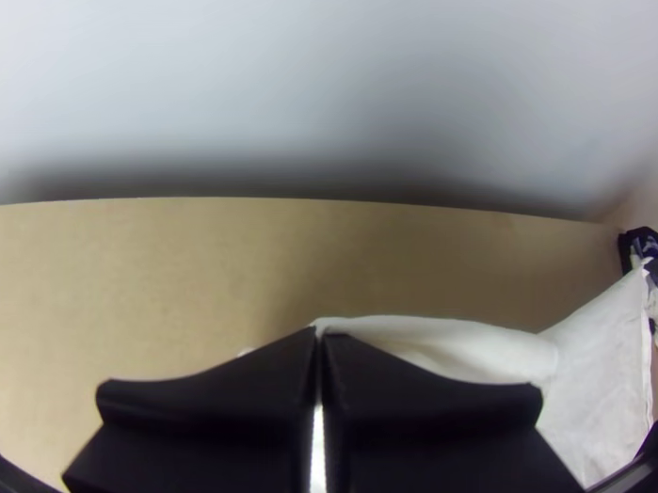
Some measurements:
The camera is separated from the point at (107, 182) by 12.4 in.
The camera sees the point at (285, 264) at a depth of 8.7 in.
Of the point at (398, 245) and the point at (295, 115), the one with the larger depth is the point at (295, 115).
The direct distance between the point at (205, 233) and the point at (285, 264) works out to 2.4 in.
